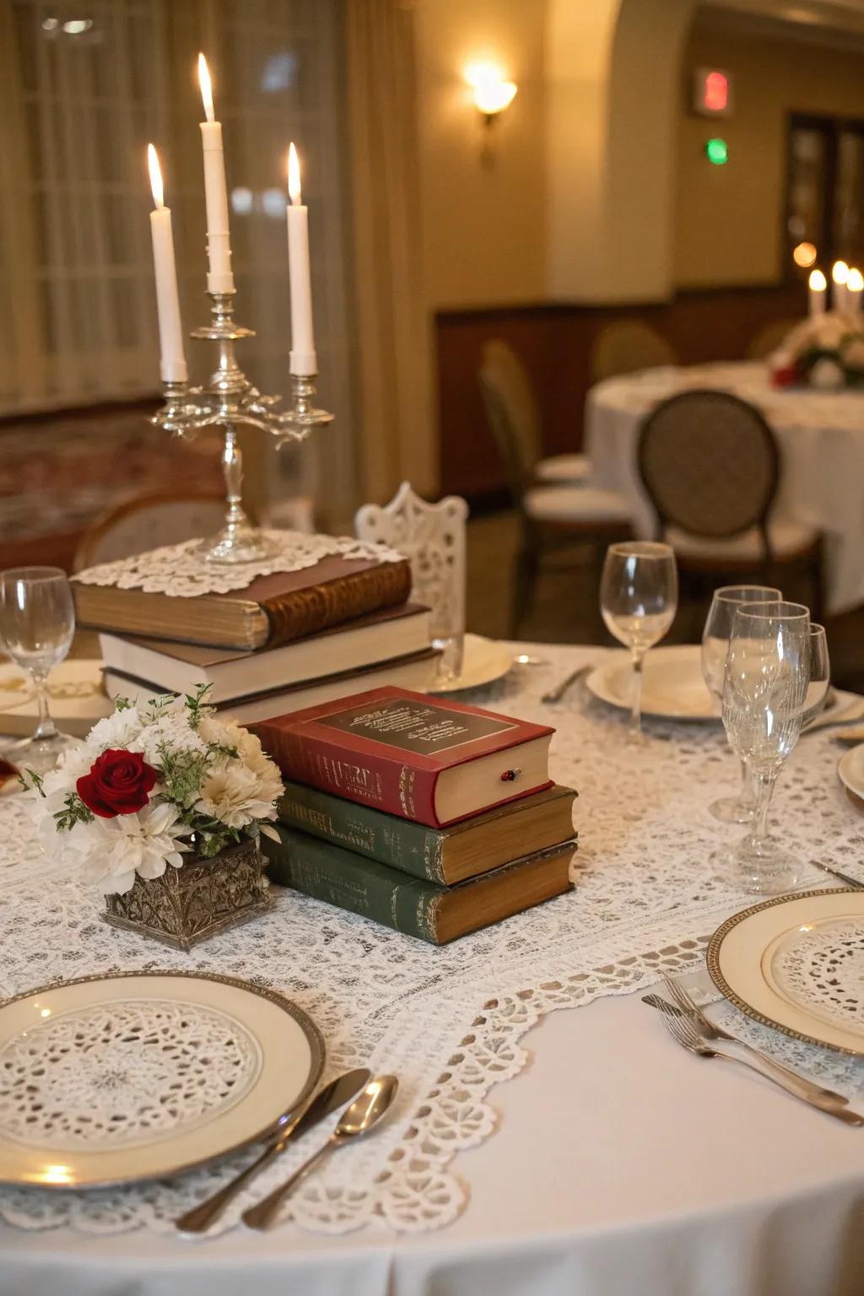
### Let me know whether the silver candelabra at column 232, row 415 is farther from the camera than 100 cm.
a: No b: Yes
b

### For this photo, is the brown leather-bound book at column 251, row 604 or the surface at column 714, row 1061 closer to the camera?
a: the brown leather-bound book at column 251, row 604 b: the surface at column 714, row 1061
b

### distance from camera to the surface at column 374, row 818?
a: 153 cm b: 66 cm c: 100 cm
a

